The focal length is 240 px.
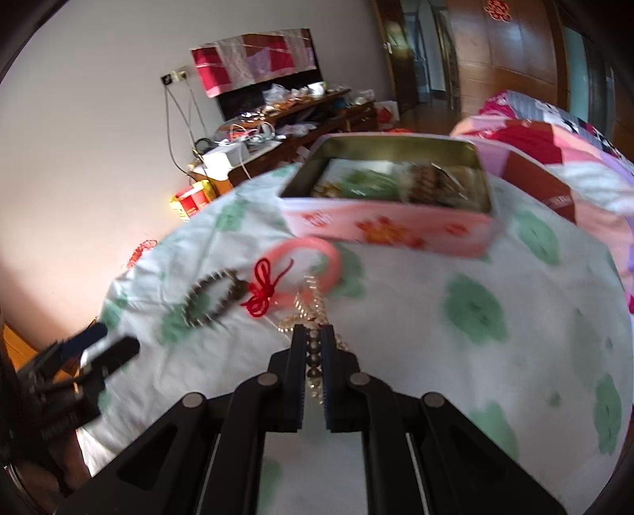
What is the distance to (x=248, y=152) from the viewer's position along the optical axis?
1.04 m

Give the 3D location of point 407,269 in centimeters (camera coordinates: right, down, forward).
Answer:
(8.1, -0.1, 18.8)

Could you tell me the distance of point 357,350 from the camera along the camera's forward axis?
15.4cm

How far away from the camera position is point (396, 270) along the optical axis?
7.52 inches

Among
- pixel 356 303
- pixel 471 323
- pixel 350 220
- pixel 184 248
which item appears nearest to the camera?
pixel 471 323

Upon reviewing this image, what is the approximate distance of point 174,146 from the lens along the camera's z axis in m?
1.13

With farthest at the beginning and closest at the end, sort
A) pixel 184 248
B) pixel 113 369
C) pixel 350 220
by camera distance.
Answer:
1. pixel 184 248
2. pixel 350 220
3. pixel 113 369

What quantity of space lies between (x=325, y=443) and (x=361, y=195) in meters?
0.21

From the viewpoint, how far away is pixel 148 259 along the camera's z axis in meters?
0.29

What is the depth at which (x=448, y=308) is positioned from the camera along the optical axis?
0.15m

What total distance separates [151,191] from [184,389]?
4.673ft

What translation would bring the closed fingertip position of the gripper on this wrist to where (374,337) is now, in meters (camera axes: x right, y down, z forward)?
(0.043, 0.009, 0.028)

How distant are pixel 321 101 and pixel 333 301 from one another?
1.47m

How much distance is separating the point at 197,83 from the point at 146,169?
0.61 meters

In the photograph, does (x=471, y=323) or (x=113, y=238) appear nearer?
(x=471, y=323)

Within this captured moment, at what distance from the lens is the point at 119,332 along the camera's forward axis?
205 mm

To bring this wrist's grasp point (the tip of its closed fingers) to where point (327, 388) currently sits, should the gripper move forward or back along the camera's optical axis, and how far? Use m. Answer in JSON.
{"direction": "back", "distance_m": 0.054}

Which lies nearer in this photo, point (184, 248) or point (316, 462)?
point (316, 462)

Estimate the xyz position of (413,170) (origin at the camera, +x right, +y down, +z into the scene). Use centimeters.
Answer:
(10.4, -10.0, 21.4)

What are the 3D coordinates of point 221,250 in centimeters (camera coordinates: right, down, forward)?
(-9.9, -2.3, 26.1)

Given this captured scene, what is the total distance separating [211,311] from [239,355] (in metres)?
0.05

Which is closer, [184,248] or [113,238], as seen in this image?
[184,248]

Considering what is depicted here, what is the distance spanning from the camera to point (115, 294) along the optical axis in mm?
252

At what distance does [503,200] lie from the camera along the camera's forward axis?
7.85 inches

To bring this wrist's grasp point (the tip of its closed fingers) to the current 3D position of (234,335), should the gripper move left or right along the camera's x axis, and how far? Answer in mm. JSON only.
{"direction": "left", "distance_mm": 62}

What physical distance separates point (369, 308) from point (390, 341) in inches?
1.22

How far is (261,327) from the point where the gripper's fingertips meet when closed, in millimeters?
68
